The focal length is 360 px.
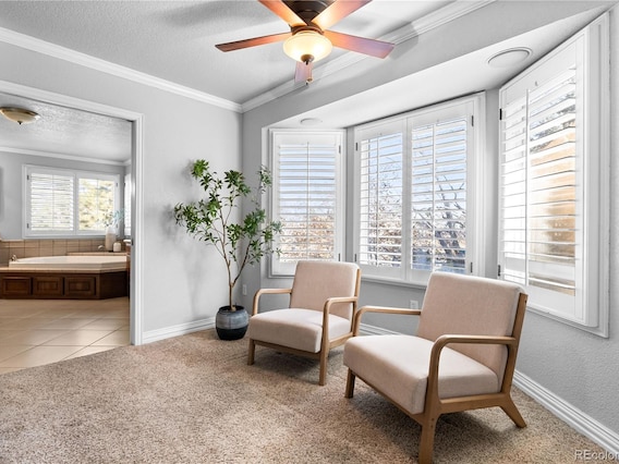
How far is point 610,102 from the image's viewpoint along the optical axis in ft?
6.24

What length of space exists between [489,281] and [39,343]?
3.97 metres

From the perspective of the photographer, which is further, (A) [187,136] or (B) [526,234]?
(A) [187,136]

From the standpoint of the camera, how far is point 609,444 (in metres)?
1.87

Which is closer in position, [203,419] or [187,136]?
[203,419]

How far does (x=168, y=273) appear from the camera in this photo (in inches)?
143

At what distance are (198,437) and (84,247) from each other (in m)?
6.47

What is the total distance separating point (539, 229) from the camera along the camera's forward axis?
2.35 metres

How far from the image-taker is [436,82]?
2.81 metres

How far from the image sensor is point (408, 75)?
8.94 ft

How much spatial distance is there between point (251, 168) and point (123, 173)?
15.8ft

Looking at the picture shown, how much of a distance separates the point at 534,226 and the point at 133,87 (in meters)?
3.60

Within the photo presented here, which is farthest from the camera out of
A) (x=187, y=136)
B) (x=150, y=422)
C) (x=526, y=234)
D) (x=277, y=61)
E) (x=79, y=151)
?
(x=79, y=151)

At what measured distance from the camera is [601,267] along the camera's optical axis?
1.94 m

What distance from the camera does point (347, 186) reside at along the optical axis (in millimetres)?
3970

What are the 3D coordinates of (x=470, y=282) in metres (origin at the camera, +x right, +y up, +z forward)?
(1.00, -0.32, 2.27)

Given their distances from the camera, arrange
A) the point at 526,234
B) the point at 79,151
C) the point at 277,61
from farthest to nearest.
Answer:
the point at 79,151 → the point at 277,61 → the point at 526,234

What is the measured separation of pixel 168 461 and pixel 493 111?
3250mm

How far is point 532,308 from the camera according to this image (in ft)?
8.16

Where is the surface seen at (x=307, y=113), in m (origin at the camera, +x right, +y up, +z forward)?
(-0.02, 1.20, 3.61)

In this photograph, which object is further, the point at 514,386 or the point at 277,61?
the point at 277,61

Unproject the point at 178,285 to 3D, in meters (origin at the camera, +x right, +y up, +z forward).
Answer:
(-1.40, -0.57, 3.73)

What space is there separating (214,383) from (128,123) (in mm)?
4044
